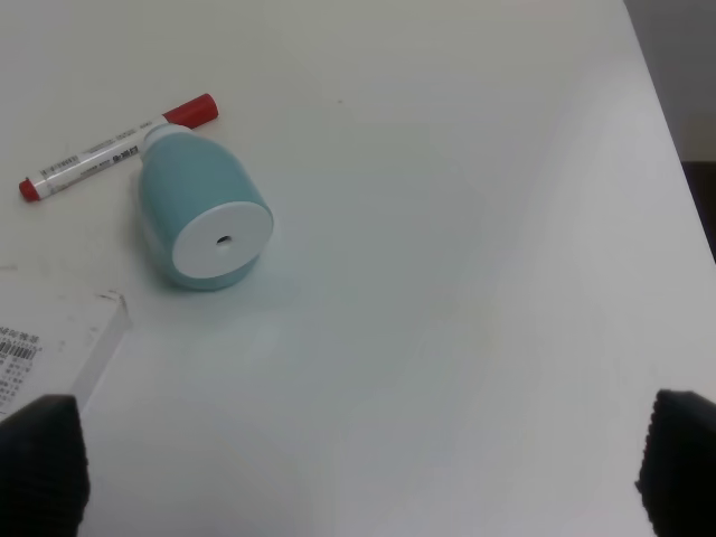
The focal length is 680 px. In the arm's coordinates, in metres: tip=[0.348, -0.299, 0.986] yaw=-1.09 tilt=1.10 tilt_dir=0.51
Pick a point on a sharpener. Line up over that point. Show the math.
Sharpener: pixel (205, 223)
Spot straight below the gripper: below the picture
Offset right in the picture ≈ -0.085 m
Offset up in the picture ≈ 0.201 m
Picture right, in the arm's axes = (cos(yaw), sin(yaw)) = (cos(-1.09), sin(-1.09)) = (0.462, -0.887)
Picture up, in the arm's axes = (-sin(yaw), cos(yaw)) = (0.887, 0.462)
Move = offset right · picture right + offset up · picture up = -0.085 · (0.462, -0.887) + 0.201 · (0.887, 0.462) = (0.139, 0.168) m
Goal = tip + move = (0.348, -0.299) + (0.139, 0.168) = (0.487, -0.131) m
Length of the move = √(0.139² + 0.168²) = 0.218 m
Lined up already (within 0.02 m)? 0.218 ≥ 0.02, so no
